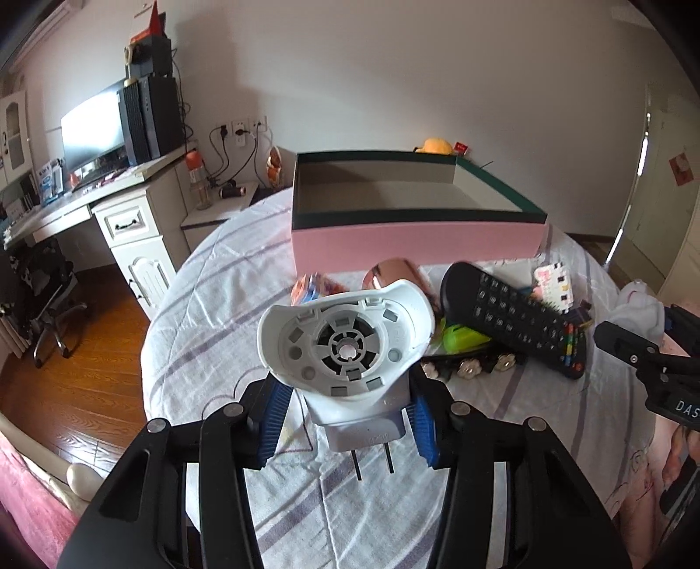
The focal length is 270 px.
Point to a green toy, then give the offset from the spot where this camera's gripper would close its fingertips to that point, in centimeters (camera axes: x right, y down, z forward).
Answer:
(464,339), offset (7.9, -0.1, 3.1)

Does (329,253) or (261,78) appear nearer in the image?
(329,253)

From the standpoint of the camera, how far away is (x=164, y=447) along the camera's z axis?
0.176ft

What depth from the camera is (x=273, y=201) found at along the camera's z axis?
14.26 inches

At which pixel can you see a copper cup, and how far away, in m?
(394, 272), 0.180 m

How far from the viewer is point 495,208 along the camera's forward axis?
327mm

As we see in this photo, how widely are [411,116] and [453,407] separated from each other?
1.413 metres

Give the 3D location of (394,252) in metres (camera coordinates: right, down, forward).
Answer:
(0.046, -0.032, 0.237)

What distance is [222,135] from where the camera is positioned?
1.048 m

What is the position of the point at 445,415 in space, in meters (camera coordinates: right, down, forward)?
(0.032, 0.040, 0.073)

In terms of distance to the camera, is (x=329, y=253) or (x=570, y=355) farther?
(x=329, y=253)

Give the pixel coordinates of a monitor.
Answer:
(92, 131)

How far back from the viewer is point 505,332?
148mm

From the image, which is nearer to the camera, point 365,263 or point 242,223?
point 365,263

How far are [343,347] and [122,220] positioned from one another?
1.056 meters

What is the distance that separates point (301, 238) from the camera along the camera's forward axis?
215mm

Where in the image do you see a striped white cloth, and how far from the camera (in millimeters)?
[219,315], 196 millimeters

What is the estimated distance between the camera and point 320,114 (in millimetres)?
1078

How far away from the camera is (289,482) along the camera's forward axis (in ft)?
0.355

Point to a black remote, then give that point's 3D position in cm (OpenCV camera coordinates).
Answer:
(516, 320), at (11.5, 2.1, 15.2)

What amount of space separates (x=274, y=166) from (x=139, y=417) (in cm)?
121.1

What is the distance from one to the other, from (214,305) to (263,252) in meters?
0.082
